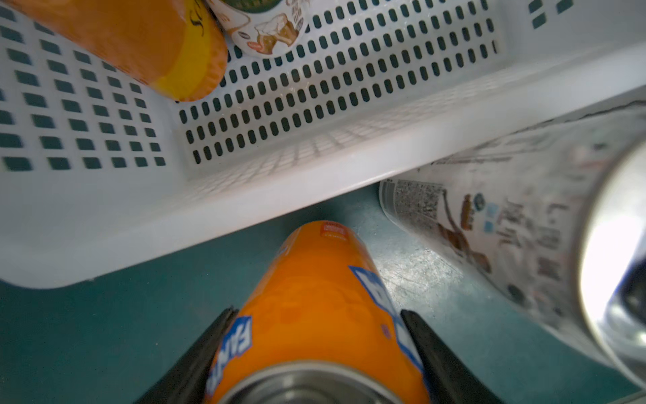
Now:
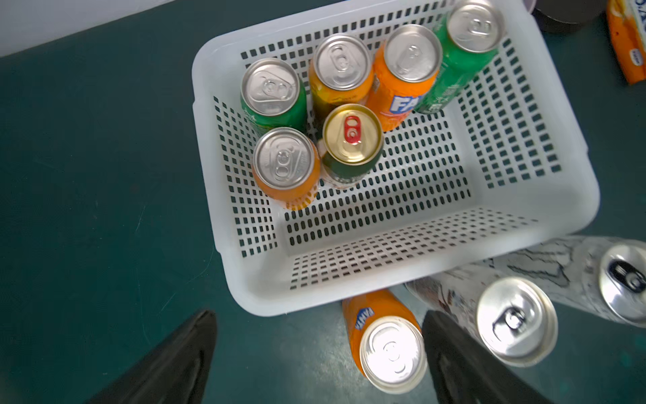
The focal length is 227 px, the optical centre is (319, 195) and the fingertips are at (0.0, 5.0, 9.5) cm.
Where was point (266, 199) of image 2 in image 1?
[131, 82]
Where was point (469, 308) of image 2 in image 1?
[542, 230]
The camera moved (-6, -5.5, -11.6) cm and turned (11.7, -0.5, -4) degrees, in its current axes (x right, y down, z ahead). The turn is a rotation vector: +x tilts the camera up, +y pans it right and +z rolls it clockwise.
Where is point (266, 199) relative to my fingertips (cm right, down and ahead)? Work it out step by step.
Same point in image 1: (131, 82)
Lens distortion: small
Corrected for the turn = (131, 82) rotated by (-11.7, 0.5, 4) degrees = (155, 124)
Shift in x = 155 - 266 = -111 px
Pixels from centre = 155 - 319 = -164 px
Depth = (focal length * move right - pixels from centre * move ahead) / shift = (227 * (-6) - (-164) * (-11.6)) / (-111) = (-1362 - 1902.4) / (-111) = -3264.4 / (-111) = 29.4 cm
Right of the camera = (x - centre x) * depth / focal length = (266 - 319) * 29.4 / 227 = -6.9 cm
Down from the camera = (y - centre y) * depth / focal length = (199 - 195) * 29.4 / 227 = 0.5 cm
From the fingertips = (right, down, depth) - fingertips = (-6.9, 0.5, 29.4) - (0.0, 5.0, 9.5) = (-6.9, -4.5, 19.9) cm
Would the fingertips close on that exact spot? no
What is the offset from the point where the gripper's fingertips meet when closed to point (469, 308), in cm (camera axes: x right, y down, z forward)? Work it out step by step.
Same point in image 1: (542, 230)
Lens distortion: small
Corrected for the turn = (542, 230) rotated by (-11.7, 0.5, 4) degrees = (555, 297)
Shift in x = 555 - 469 = 86 px
Pixels from centre = 555 - 319 = 236 px
Depth = (focal length * move right - pixels from centre * move ahead) / shift = (227 * (-6) - 236 * (-11.6)) / 86 = (-1362 - (-2737.6)) / 86 = 1375.6 / 86 = 16.0 cm
Right of the camera ≈ 10.7 cm
Down from the camera ≈ 7.5 cm
From the fingertips = (right, down, depth) - fingertips = (10.7, 7.5, 16.0) - (0.0, 5.0, 9.5) = (10.7, 2.5, 6.5) cm
Would the fingertips close on that exact spot? no
